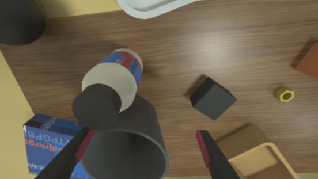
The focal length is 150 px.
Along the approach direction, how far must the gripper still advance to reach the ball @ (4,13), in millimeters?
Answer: 34mm from the fingertips.
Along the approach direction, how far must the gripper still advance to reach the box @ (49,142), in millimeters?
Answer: 58mm from the fingertips.
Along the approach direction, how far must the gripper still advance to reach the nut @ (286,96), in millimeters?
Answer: 78mm from the fingertips.
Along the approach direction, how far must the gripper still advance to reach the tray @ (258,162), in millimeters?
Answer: 78mm from the fingertips.
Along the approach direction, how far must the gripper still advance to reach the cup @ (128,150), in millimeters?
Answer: 50mm from the fingertips.
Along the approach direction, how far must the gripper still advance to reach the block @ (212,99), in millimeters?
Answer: 59mm from the fingertips.
